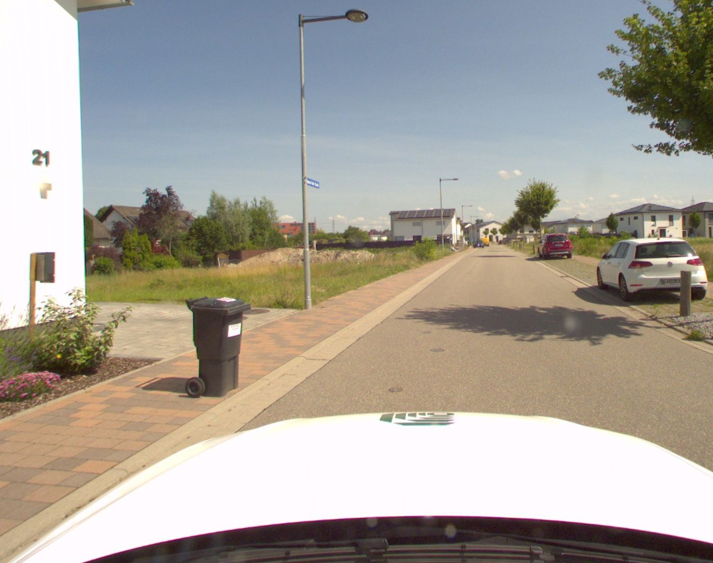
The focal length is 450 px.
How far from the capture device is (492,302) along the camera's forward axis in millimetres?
10847

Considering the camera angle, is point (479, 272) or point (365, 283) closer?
point (365, 283)

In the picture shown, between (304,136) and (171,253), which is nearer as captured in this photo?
(304,136)

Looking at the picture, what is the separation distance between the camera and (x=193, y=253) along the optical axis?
5384 cm

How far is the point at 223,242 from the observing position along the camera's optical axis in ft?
182

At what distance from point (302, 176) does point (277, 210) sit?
225 feet

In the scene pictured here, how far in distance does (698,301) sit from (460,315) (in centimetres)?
553

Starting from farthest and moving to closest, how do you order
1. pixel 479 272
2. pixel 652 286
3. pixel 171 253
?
pixel 171 253, pixel 479 272, pixel 652 286

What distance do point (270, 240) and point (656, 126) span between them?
66.8 metres

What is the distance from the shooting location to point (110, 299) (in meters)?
12.6

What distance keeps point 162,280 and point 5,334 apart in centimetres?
2633

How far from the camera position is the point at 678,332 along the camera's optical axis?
7.00m

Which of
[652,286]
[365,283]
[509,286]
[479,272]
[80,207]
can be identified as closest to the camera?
[80,207]

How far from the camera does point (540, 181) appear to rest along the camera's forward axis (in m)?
33.6

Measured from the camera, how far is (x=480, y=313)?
30.5ft

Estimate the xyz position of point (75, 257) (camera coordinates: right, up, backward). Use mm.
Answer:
(-4522, 425, -8077)

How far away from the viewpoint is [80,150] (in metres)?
8.11

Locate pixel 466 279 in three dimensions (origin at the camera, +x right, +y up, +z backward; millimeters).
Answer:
(4199, 70, -16740)

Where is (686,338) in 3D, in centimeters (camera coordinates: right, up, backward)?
(511, -88, -654)

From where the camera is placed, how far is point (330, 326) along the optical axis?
8282mm

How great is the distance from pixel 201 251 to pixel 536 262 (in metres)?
40.1

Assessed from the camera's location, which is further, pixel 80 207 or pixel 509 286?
pixel 509 286

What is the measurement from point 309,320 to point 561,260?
21899 mm
